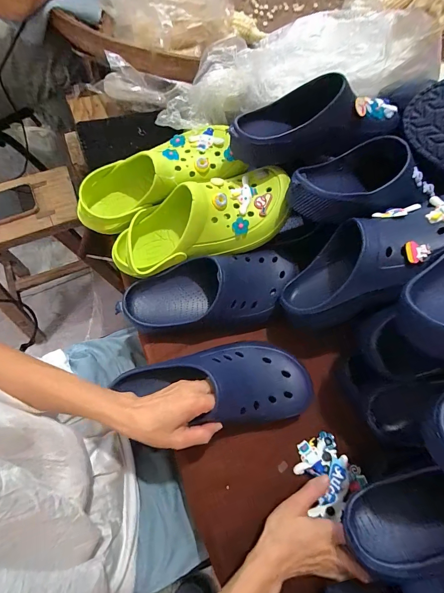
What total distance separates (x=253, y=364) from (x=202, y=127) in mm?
379

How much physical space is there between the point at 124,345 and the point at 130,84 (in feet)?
1.566

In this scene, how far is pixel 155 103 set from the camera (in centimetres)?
59.8

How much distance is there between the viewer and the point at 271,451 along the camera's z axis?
0.449 metres

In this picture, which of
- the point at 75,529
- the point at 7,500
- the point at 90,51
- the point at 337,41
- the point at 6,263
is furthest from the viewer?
the point at 6,263

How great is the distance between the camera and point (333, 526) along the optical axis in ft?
1.238

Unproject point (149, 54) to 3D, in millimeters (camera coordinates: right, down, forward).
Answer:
(-133, -442, 556)

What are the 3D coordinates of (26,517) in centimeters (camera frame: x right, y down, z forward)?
(-15.3, 17.3, 24.1)

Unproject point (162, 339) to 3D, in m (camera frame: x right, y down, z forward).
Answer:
(-0.093, 0.066, 0.476)

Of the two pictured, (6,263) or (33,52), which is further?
(6,263)

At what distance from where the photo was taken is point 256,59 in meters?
0.468

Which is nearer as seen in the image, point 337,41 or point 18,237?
point 337,41

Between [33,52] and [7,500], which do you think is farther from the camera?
[33,52]

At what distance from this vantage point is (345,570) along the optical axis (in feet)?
1.204

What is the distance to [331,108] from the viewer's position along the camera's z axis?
0.409 metres

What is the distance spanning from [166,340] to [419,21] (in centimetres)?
59.7

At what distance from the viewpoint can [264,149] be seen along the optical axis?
435 millimetres

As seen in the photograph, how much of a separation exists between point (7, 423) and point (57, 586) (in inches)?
5.32

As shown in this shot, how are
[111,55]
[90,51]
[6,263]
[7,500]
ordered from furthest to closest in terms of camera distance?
[6,263], [90,51], [111,55], [7,500]

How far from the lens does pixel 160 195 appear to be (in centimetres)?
47.0

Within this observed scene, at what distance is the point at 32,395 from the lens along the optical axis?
35.2 cm

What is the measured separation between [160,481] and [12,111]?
978mm

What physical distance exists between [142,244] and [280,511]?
435 mm
